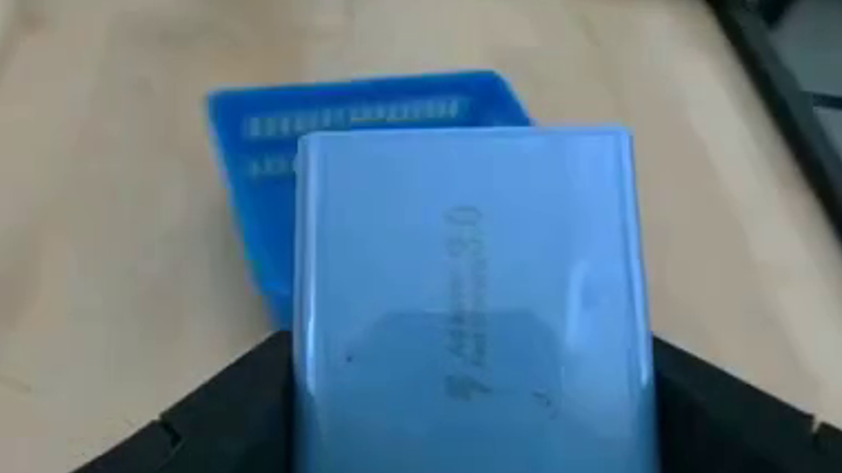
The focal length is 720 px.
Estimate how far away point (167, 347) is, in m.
0.303
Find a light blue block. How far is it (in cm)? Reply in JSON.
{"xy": [469, 378], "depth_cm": 8.1}
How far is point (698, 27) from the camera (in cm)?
55.3
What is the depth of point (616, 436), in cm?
8.0
